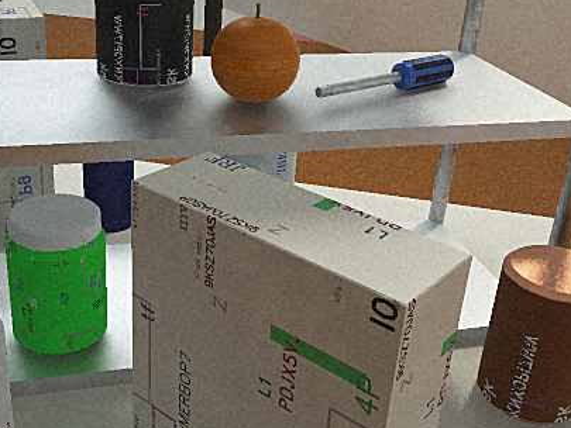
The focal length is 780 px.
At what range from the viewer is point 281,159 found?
0.795 meters

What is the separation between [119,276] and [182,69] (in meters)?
0.199

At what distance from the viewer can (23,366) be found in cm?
55.9

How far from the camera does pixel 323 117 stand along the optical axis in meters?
0.552

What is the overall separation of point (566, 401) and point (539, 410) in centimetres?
1.9

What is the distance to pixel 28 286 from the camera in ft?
1.776

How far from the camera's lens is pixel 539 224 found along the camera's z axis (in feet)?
2.840

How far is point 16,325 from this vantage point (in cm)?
56.8

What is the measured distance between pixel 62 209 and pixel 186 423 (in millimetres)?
197

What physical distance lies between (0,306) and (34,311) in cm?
8.9

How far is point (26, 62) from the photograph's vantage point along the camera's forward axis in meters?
0.619

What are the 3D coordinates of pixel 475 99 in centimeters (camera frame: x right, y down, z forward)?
(14.7, -8.9, 61.4)

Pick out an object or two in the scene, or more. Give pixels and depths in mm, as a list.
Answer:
- jar (57, 273): 536 mm
- box (285, 352): 375 mm

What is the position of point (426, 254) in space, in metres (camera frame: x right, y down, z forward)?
(0.064, 0.018, 0.361)

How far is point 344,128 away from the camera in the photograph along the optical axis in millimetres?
535
